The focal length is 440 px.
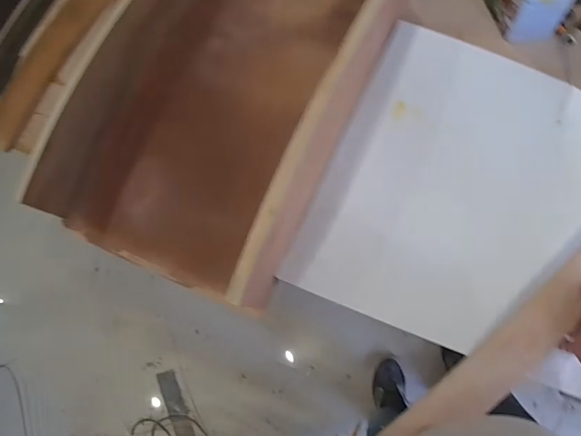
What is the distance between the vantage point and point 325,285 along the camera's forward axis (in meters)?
0.611

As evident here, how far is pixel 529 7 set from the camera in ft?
1.886

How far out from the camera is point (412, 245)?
24.28 inches

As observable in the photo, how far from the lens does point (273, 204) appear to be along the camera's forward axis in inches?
20.21

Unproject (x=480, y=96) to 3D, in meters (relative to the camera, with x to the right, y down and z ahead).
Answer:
(0.297, -0.209, 0.644)

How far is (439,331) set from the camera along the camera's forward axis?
0.567 m

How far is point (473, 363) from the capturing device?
538 mm

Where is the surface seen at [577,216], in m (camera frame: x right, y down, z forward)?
(0.443, -0.016, 0.575)

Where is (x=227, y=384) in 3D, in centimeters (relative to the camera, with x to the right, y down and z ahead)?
(-22.6, 53.3, 135.5)

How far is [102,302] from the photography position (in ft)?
4.861

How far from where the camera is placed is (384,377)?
1256mm

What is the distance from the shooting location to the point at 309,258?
0.627 metres
